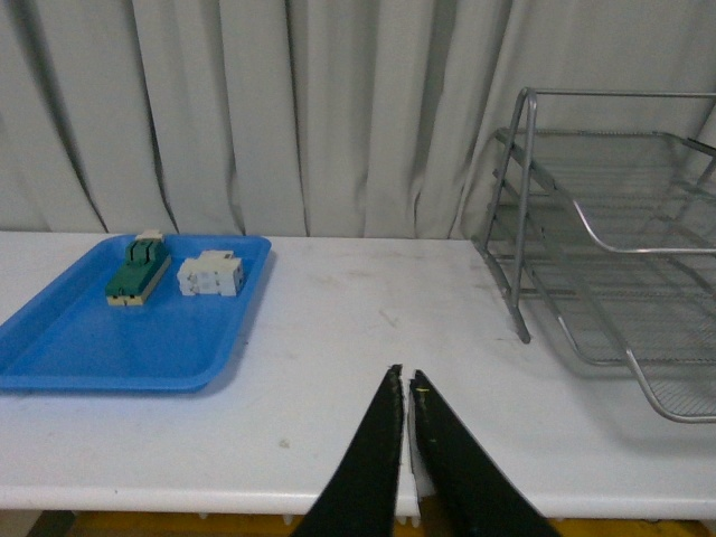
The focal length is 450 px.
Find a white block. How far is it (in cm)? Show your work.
Pixel: (210, 274)
Opposite edges: (177, 272), (243, 272)
Size in the image = 243 - 177 = 66 px
True size: about 8.6 cm
Distance from the camera = focal length * true size / size in the image = 450 * 8.6 / 66 = 58.6 cm
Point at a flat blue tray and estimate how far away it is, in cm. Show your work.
Pixel: (123, 324)
Opposite edges: (16, 313), (246, 313)
Size in the image = 246 - 16 = 230 px
True size: about 26.2 cm
Distance from the camera = focal length * true size / size in the image = 450 * 26.2 / 230 = 51.3 cm
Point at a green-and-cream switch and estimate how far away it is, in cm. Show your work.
Pixel: (138, 269)
Opposite edges: (124, 262), (158, 283)
Size in the image = sqrt((158 - 124)^2 + (283 - 262)^2) = 40 px
True size: about 5.6 cm
Distance from the camera = focal length * true size / size in the image = 450 * 5.6 / 40 = 63.0 cm
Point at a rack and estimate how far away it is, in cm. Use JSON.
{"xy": [604, 241], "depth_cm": 39.4}
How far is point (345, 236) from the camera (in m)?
0.76
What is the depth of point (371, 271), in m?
0.67
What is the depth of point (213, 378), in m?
0.42
